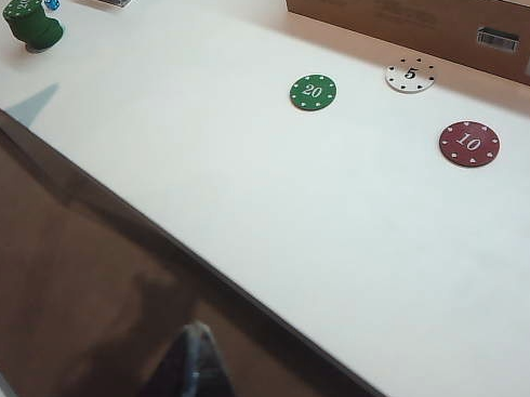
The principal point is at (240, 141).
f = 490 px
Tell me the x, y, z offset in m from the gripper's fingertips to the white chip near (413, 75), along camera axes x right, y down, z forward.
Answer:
(0.148, -0.090, 0.302)
